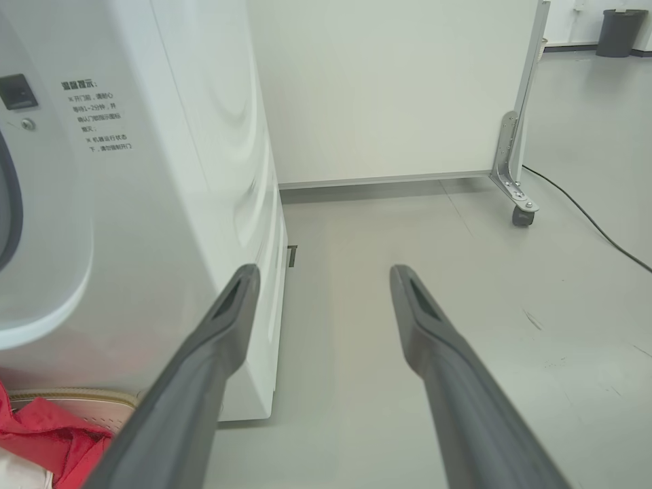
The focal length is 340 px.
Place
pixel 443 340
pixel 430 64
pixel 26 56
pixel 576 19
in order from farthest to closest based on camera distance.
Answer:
pixel 576 19, pixel 430 64, pixel 26 56, pixel 443 340

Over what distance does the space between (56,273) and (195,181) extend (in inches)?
6.66

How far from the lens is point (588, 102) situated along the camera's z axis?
1.65 m

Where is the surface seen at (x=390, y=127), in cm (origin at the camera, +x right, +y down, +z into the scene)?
(15.6, -28.9, 84.6)

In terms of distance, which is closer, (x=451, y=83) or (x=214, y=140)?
(x=214, y=140)

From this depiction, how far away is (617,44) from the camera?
8.963 ft

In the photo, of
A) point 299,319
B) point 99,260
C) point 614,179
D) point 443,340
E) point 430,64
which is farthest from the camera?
point 614,179

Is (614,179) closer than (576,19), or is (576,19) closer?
(614,179)

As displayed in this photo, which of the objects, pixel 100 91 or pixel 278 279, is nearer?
pixel 100 91

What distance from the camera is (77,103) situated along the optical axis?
20.4cm

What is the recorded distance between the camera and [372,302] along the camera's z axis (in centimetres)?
66.3

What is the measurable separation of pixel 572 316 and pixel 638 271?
220mm

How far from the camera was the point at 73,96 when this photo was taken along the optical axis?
20.2cm

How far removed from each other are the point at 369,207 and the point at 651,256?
647mm

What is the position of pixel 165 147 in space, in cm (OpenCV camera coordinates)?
(-11.2, -6.8, 22.8)

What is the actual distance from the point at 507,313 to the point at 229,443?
0.53 metres

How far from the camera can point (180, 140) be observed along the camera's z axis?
0.828 ft

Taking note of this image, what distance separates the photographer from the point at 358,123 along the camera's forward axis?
2.750ft

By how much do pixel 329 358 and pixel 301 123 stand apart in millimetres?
570

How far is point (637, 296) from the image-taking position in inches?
24.40

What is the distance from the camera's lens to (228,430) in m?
0.46

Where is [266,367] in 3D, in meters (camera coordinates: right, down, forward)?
(-0.086, 0.176, 0.459)

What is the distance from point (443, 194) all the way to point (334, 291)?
50.4 cm
